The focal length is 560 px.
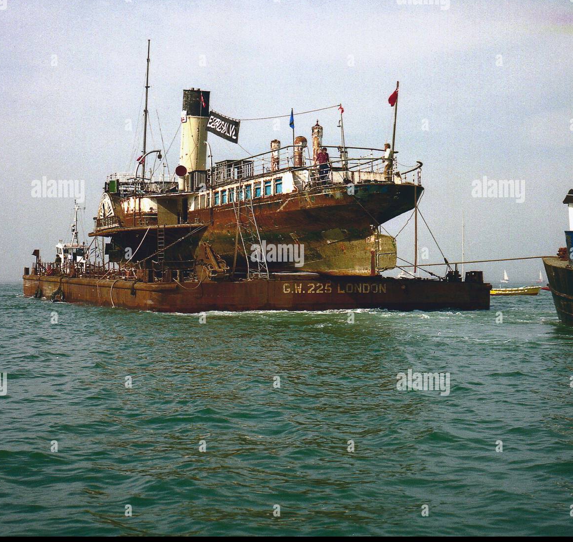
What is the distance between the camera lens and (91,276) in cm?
5127

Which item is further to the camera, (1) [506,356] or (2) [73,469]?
(1) [506,356]

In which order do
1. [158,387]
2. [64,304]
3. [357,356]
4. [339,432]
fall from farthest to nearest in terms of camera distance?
[64,304] > [357,356] > [158,387] > [339,432]

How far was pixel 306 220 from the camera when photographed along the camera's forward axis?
3594 cm

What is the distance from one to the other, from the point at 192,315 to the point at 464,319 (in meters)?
17.0

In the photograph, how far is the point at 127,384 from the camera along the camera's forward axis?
1534 centimetres

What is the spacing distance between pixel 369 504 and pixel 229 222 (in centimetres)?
3393

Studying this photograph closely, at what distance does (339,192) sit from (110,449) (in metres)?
26.4

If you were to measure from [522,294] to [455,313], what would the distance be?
43715mm

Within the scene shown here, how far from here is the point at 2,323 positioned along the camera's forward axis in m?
36.3

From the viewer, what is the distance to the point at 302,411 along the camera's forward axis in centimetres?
1244

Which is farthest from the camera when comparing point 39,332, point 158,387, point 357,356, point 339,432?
point 39,332

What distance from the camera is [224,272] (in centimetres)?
3828

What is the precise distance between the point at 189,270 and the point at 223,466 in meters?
35.0

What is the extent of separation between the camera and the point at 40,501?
25.0 ft

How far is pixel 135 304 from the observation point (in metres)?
38.9

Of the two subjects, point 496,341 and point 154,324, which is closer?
point 496,341

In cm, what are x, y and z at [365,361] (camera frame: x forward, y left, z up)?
(1919, -272, -310)

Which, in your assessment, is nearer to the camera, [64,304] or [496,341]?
[496,341]

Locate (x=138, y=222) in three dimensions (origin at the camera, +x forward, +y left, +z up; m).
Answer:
(48.34, 12.87, 4.20)

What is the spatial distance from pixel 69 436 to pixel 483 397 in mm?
9620

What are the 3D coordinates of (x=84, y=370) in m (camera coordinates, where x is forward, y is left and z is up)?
(17.85, 6.53, -3.21)

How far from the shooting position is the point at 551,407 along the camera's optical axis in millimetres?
12843
